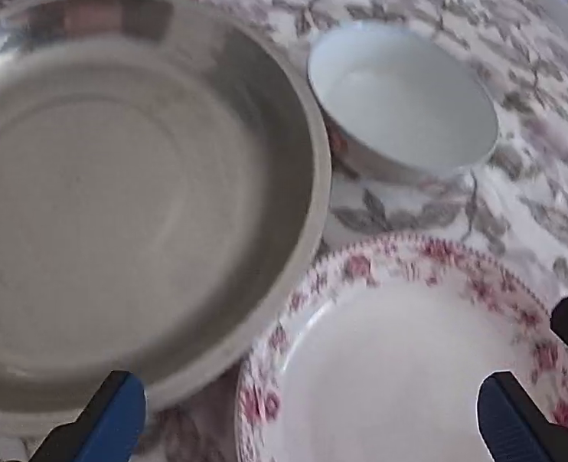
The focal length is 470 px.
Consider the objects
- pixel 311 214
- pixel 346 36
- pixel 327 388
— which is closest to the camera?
pixel 311 214

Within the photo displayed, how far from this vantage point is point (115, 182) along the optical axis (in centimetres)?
21.3

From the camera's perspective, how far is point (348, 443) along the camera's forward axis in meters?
0.20

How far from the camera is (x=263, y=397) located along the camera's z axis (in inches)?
7.57

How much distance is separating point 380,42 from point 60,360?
0.816 feet

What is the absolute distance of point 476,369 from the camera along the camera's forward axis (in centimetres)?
22.6

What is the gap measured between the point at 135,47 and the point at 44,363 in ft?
0.58

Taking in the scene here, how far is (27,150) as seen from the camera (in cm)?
21.2

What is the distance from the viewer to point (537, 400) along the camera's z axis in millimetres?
218

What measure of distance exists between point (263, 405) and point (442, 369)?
0.313 ft

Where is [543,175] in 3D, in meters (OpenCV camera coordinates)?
(0.188, -0.042, 0.305)

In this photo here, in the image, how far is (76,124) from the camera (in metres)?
0.23

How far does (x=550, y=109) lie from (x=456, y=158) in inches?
7.20

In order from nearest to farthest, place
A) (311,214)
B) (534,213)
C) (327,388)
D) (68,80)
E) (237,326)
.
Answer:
(237,326)
(311,214)
(327,388)
(68,80)
(534,213)

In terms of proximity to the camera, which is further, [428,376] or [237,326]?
[428,376]

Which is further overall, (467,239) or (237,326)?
(467,239)

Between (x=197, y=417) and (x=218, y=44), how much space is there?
0.615ft

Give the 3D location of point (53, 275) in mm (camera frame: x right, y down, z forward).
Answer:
(-100, 18, 186)

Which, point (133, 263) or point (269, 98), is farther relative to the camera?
point (269, 98)

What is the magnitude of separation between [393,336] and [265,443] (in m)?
0.09

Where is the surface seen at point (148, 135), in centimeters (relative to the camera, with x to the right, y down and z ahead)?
(-6.9, -4.9, 22.9)

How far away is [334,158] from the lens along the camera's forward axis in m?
0.28

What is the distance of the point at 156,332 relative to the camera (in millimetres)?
183
